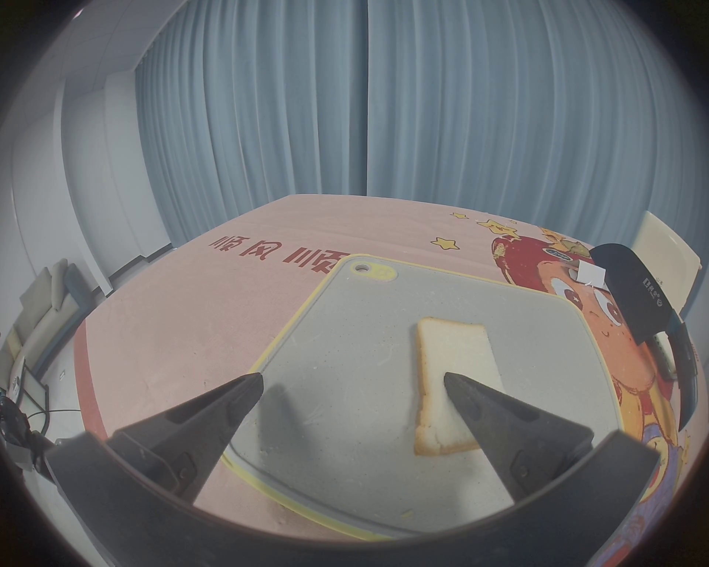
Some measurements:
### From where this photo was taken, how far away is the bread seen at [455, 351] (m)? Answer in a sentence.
Measured from the camera, the bread seen at [455, 351] is 0.100 m away.

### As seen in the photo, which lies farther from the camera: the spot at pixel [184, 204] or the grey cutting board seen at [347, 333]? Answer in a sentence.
Of the two, the spot at pixel [184, 204] and the grey cutting board seen at [347, 333], the farther is the spot at pixel [184, 204].

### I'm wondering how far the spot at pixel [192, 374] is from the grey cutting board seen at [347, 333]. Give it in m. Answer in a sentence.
The actual distance between the grey cutting board seen at [347, 333] and the spot at pixel [192, 374] is close to 0.110 m.

